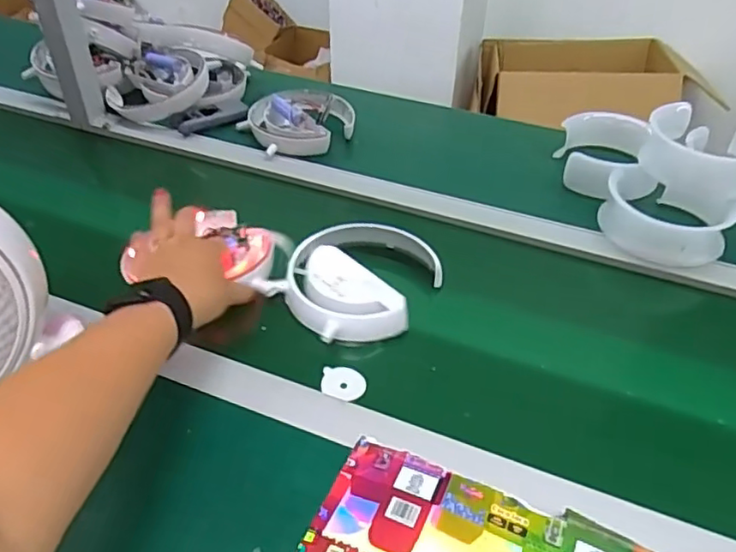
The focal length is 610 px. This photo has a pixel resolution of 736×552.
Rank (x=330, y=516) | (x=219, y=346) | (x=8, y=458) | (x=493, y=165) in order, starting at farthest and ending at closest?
(x=493, y=165) → (x=219, y=346) → (x=330, y=516) → (x=8, y=458)

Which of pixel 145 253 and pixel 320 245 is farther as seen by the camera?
pixel 320 245

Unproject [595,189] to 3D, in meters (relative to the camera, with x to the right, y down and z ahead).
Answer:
(0.286, -0.108, 0.764)

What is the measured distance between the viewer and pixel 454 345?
0.596 metres

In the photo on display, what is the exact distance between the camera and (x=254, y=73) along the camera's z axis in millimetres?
993

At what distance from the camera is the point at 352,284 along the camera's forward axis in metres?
0.605

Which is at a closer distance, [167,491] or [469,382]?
[167,491]

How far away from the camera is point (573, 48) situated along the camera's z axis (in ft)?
6.180

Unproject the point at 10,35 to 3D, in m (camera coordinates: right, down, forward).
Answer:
(-0.832, -0.560, 1.413)

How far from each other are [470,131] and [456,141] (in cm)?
3.0

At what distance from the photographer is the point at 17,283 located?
456mm

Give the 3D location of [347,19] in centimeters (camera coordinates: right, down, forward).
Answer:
(-6.2, -77.8, 183.9)

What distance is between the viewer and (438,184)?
107.3 cm

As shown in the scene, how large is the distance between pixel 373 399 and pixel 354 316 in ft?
0.278

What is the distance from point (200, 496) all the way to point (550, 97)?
1.485m

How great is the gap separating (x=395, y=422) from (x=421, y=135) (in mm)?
651

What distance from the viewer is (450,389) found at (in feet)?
1.806

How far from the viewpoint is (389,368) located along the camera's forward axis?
57.1 centimetres

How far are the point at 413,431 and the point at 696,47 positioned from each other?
6.617ft

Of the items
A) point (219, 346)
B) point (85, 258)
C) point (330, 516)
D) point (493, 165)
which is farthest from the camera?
point (493, 165)

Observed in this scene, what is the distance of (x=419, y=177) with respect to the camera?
1.079 m

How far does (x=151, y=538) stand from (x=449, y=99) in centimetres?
161.4

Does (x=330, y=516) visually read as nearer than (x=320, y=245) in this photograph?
Yes
